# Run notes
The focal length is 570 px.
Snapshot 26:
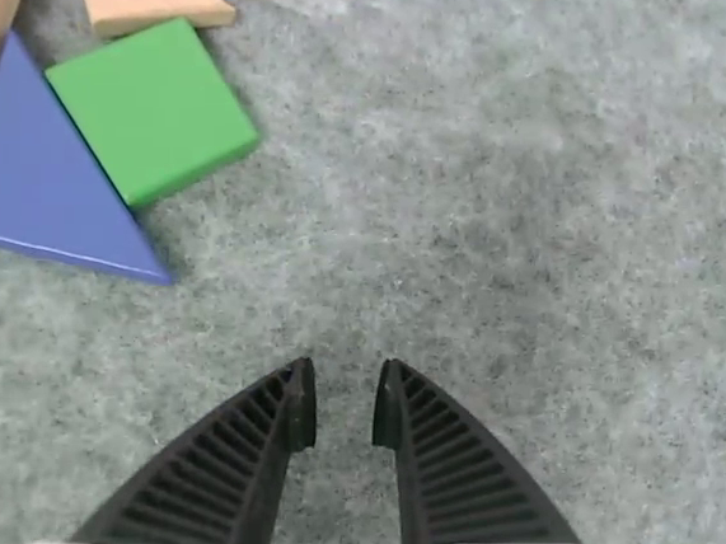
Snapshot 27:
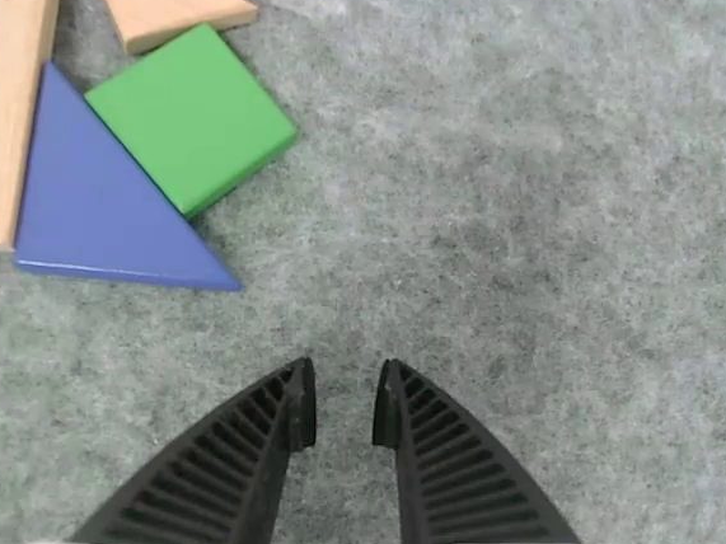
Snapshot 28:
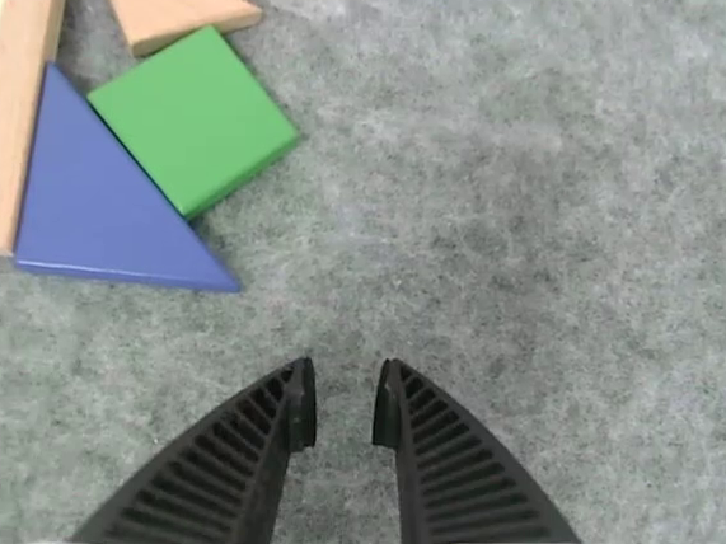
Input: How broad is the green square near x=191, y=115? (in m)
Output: 0.035m
